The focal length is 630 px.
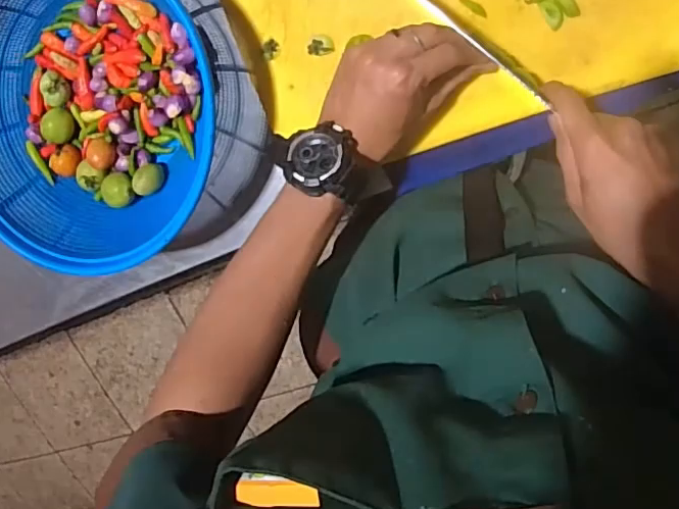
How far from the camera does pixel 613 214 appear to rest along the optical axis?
1.152ft

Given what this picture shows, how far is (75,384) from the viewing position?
5.801 ft

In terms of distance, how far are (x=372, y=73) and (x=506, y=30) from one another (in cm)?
13.1

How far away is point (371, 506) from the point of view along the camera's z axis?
247 mm

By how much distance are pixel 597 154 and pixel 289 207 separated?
0.688ft

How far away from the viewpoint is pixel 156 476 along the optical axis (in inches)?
12.44

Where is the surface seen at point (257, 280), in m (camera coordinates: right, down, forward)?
(-0.055, 0.017, 0.415)

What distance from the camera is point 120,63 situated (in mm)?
514

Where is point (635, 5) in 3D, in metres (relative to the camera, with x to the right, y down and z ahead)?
(0.230, -0.200, 0.430)

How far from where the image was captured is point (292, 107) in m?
0.511

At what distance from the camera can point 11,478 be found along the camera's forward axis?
6.622 ft

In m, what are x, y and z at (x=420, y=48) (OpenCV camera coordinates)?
(0.053, -0.142, 0.413)

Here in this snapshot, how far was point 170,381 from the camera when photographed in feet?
1.291

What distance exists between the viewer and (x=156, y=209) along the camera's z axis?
1.767 ft
